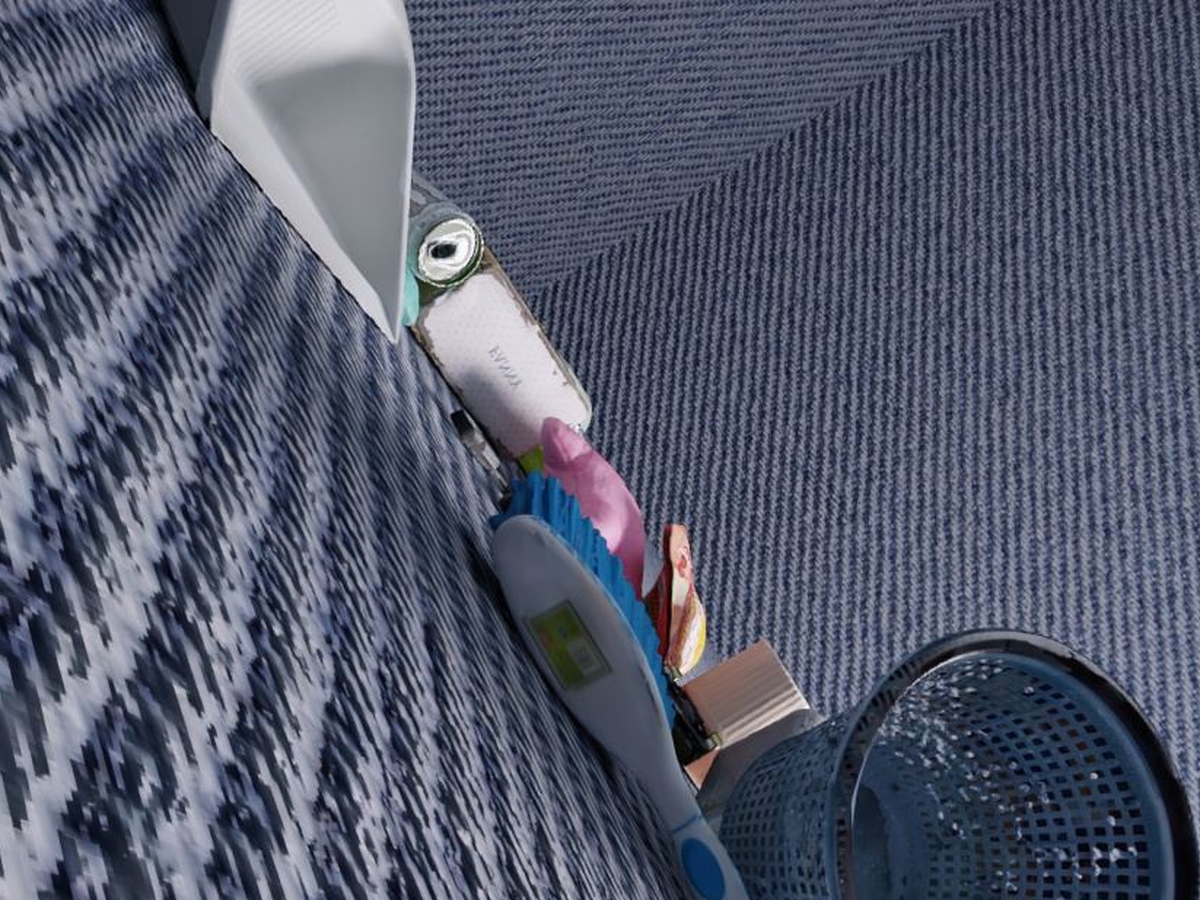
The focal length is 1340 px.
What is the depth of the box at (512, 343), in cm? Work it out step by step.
Opposite edges: (476, 271), (585, 431)
True size ≈ 15.4 cm
Apparent size = √((585 - 476)² + (431 - 271)²) = 194 px
Depth = focal length · true size / apparent size = 1340 · 15.4 / 194 = 106.4 cm
